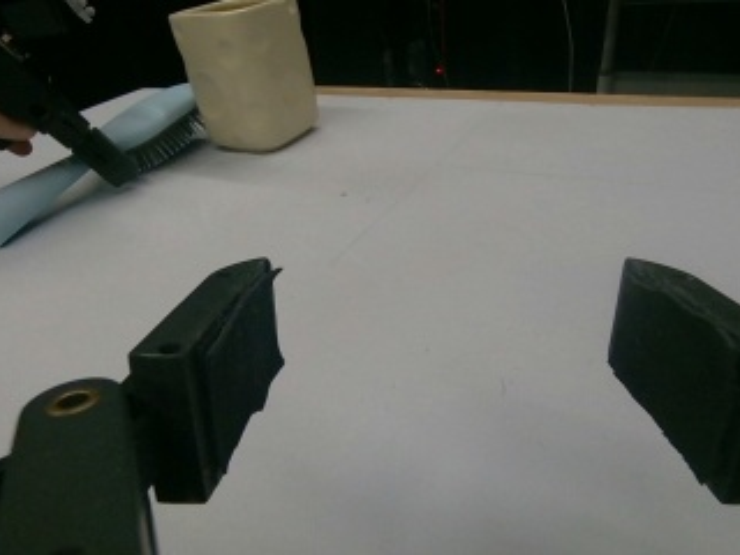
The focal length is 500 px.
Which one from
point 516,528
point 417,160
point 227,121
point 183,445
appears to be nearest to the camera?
point 183,445

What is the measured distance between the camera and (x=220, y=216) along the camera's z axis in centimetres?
33.8

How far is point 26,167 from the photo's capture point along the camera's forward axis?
0.48 metres

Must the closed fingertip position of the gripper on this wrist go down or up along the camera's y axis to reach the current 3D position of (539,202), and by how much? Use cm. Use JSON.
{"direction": "up", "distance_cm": 5.1}

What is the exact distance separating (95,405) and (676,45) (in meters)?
1.74

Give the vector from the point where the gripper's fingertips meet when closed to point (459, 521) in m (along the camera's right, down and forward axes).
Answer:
(0.009, 0.064, 0.033)

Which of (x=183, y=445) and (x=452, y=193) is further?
(x=452, y=193)

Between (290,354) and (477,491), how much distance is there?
0.320ft

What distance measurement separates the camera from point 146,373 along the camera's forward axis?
6.9 cm

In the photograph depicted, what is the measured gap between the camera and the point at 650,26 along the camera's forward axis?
1387 millimetres

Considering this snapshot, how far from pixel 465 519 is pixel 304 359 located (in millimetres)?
94

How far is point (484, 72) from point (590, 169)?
163.1cm

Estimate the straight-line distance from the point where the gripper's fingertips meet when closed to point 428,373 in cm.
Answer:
8.8

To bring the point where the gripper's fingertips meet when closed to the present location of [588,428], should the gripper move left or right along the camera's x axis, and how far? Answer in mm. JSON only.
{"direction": "right", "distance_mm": 56}

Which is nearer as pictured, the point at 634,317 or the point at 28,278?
the point at 634,317

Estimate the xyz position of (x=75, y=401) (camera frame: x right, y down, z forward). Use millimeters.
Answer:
(-39, 16, 69)

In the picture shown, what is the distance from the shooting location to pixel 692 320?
7.3 cm

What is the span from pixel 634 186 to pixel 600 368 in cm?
15.7

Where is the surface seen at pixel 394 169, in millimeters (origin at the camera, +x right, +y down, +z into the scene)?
(18, -77, 359)

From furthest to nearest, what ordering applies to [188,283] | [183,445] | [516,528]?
1. [188,283]
2. [516,528]
3. [183,445]

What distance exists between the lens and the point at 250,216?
0.33 m

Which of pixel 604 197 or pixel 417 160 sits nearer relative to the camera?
pixel 604 197

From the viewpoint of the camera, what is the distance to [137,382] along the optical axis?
0.07m

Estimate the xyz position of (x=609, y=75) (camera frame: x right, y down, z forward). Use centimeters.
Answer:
(73.2, -61.9, 148.2)

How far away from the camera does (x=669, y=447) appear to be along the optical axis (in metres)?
0.15

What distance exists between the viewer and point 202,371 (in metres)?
0.07

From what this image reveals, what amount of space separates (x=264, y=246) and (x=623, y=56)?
1.58 metres
